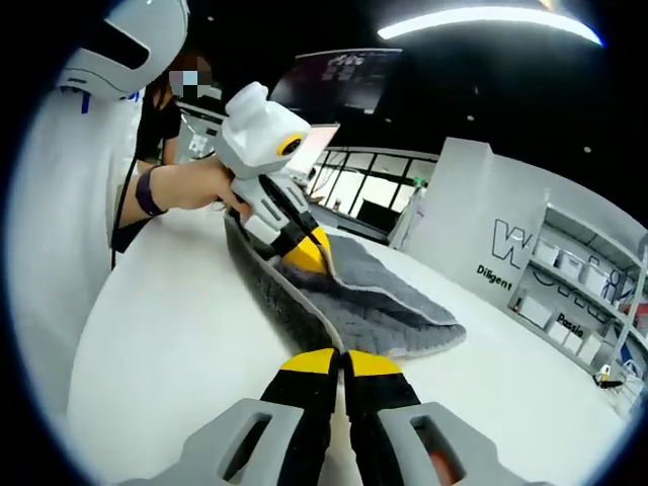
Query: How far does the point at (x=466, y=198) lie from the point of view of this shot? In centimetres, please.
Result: The depth is 235.1 cm.
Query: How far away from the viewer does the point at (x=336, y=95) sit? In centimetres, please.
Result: The camera is 62.3 cm from the point at (x=336, y=95).
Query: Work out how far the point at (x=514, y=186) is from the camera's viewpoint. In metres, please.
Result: Maybe 1.923 m.
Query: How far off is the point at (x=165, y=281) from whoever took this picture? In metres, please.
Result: The depth is 0.129 m.
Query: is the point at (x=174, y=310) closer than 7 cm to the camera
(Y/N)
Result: N
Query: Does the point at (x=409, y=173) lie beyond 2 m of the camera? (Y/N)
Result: Y
